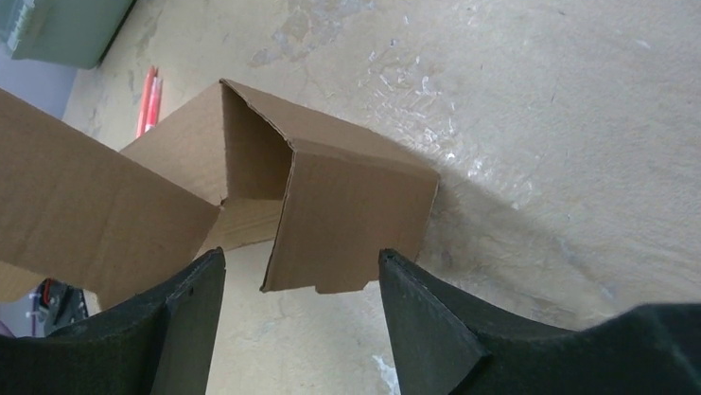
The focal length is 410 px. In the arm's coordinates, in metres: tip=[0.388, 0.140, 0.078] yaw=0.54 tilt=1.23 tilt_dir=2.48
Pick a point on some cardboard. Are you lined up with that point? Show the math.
Cardboard: pixel (315, 186)
Going straight down, the gripper lands at: (300, 273)
Error right in the picture ≈ 0.020 m
Error up in the picture ≈ 0.025 m
Picture right, in the arm's axes = (cos(yaw), sin(yaw)) = (cos(0.54), sin(0.54)) = (0.858, 0.514)
Picture up, in the arm's axes = (-sin(yaw), cos(yaw)) = (-0.514, 0.858)
Move = error right × picture right + error up × picture up = 0.020 × (0.858, 0.514) + 0.025 × (-0.514, 0.858) = (0.004, 0.032) m
Target = tip + move = (0.388, 0.140) + (0.004, 0.032) = (0.392, 0.172) m
Distance to move = √(0.004² + 0.032²) = 0.032 m
Lined up (within 0.02 m)? 0.032 ≥ 0.02, so no
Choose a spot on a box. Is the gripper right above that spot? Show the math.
Box: pixel (251, 170)
Going straight down, the gripper lands at: (300, 273)
Error right in the picture ≈ -0.013 m
Error up in the picture ≈ 0.039 m
Picture right, in the arm's axes = (cos(yaw), sin(yaw)) = (cos(0.54), sin(0.54)) = (0.858, 0.514)
Picture up, in the arm's axes = (-sin(yaw), cos(yaw)) = (-0.514, 0.858)
Move = error right × picture right + error up × picture up = -0.013 × (0.858, 0.514) + 0.039 × (-0.514, 0.858) = (-0.031, 0.027) m
Target = tip + move = (0.388, 0.140) + (-0.031, 0.027) = (0.357, 0.167) m
Distance to move = √((-0.031)² + 0.027²) = 0.041 m
Lined up (within 0.02 m)? 0.041 ≥ 0.02, so no
